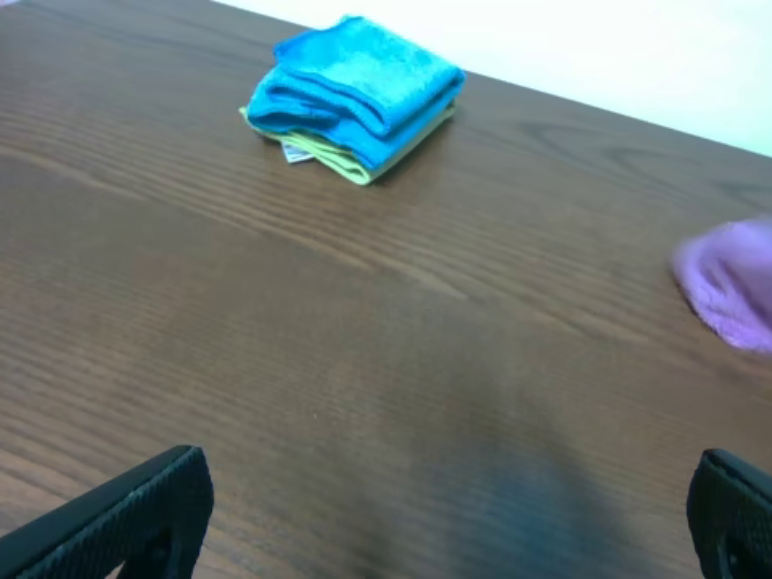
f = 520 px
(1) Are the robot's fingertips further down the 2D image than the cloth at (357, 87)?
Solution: yes
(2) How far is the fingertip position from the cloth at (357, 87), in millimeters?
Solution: 314 millimeters
